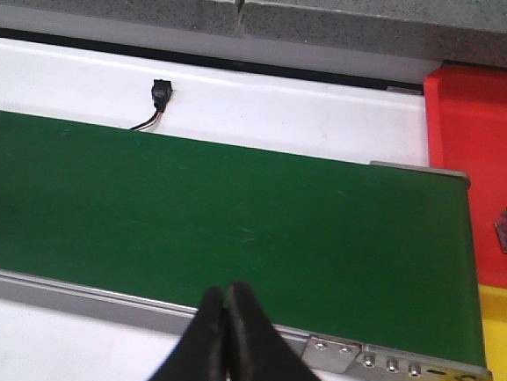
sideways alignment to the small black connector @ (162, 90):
Left 7.6 centimetres.
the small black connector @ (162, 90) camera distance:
49.4 centimetres.
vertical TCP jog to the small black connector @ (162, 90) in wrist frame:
Up 1.6 centimetres.
